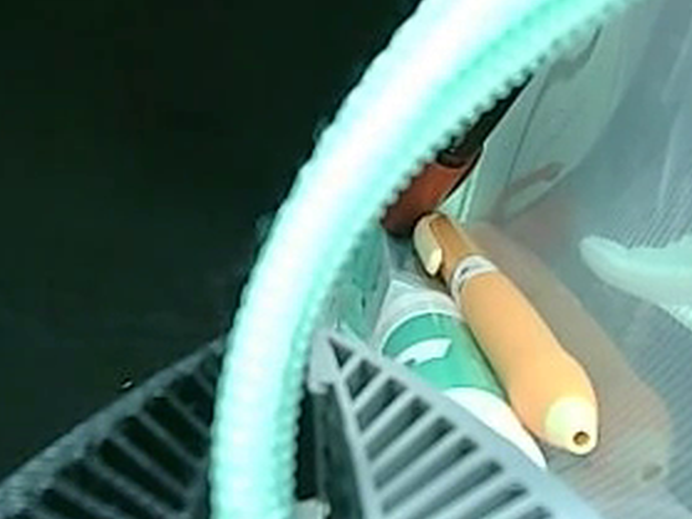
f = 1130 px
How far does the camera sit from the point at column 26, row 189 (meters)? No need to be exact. 0.23 m.
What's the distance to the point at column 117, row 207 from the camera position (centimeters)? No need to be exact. 23 cm.
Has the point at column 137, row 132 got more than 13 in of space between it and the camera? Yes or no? No.
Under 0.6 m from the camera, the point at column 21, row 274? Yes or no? Yes.
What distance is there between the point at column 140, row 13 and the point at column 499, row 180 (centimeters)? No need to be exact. 8 cm.
